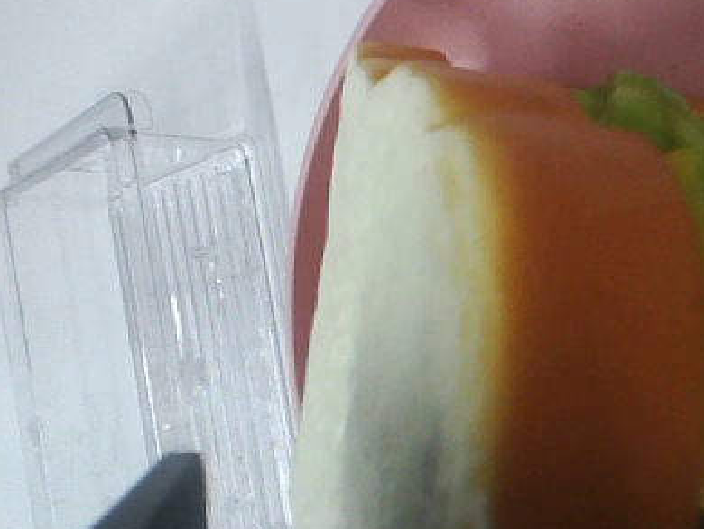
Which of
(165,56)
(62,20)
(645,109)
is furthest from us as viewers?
(62,20)

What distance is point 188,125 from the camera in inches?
13.11

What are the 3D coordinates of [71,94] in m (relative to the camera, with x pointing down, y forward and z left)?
(-0.076, 0.409, 0.126)

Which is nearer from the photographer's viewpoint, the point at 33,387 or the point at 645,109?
the point at 645,109

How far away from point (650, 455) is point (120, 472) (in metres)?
0.359

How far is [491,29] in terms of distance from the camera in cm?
20.3

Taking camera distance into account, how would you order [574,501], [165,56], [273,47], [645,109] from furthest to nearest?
[165,56], [273,47], [645,109], [574,501]

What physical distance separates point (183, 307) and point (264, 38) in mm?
114

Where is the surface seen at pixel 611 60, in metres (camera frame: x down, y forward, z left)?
(-0.042, 0.187, -0.054)

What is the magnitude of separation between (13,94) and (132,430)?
0.188 meters

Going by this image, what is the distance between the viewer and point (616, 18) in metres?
0.183

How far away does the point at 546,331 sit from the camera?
8.3cm

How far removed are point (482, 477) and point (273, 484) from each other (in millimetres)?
241

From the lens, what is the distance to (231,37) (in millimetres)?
305

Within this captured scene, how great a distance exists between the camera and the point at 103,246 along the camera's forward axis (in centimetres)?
40.3

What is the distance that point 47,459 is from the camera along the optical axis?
386 mm

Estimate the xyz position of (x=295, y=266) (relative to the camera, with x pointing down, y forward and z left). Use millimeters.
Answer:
(0, 236, 15)

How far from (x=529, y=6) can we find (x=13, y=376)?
26.8 centimetres

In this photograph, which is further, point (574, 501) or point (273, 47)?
point (273, 47)

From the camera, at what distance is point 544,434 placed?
0.269ft

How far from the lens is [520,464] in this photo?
0.270 feet

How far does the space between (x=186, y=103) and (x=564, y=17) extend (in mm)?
176

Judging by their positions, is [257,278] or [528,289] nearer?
[528,289]
